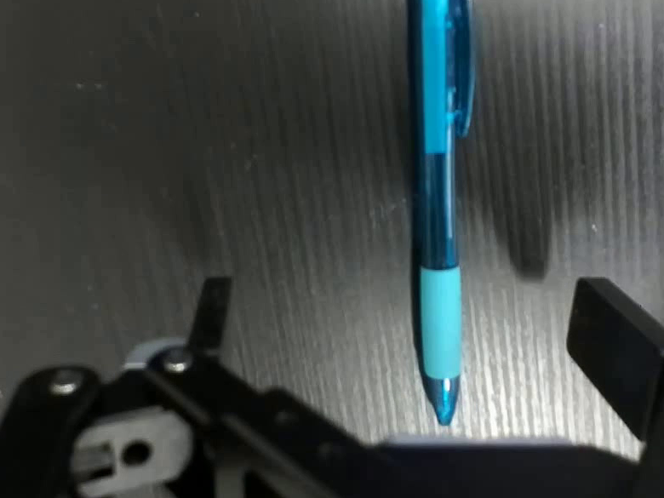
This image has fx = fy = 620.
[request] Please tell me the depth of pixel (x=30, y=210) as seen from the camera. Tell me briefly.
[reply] In camera coordinates, pixel (x=30, y=210) has a depth of 17.0 cm.
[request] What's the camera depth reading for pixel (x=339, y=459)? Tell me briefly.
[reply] Pixel (x=339, y=459) appears at a camera distance of 8.5 cm.
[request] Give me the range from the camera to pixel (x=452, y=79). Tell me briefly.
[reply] From where the picture was taken, pixel (x=452, y=79) is about 16.1 cm away.
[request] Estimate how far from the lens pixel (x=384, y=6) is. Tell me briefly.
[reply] The distance between the lens and pixel (x=384, y=6) is 15.8 cm.
